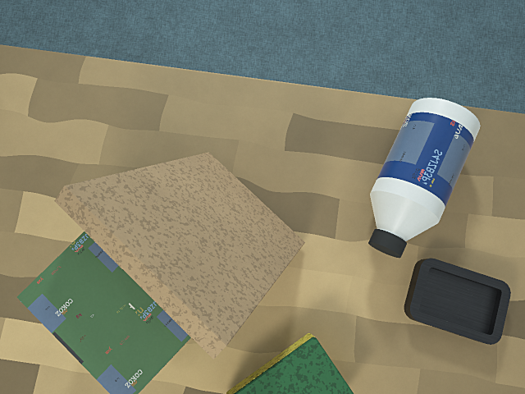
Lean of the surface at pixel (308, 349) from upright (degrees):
89 deg
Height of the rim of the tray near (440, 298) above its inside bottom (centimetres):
0.8 cm
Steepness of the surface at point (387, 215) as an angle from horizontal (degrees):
52 deg
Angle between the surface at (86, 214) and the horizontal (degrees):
27 deg
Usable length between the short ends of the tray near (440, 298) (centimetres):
6.8 cm
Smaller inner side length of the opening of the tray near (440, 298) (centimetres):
4.2 cm
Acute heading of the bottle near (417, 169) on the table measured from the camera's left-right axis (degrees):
63 deg
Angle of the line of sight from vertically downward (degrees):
10 deg
